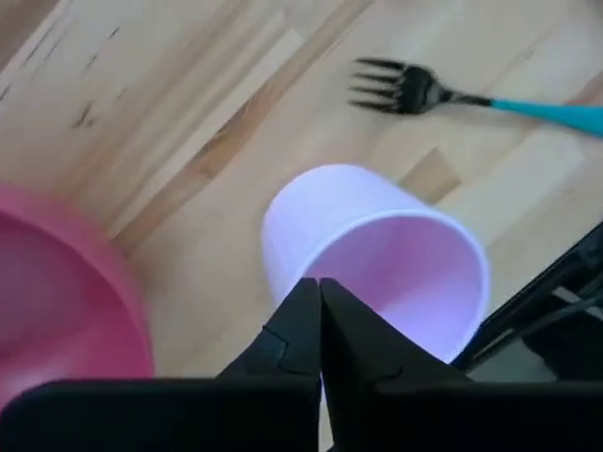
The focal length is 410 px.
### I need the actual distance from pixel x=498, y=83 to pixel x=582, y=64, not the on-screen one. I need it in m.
Approximately 0.054 meters

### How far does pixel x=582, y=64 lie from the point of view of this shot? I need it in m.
Approximately 0.241 meters

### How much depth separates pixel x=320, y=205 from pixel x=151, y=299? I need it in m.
Approximately 0.063 meters

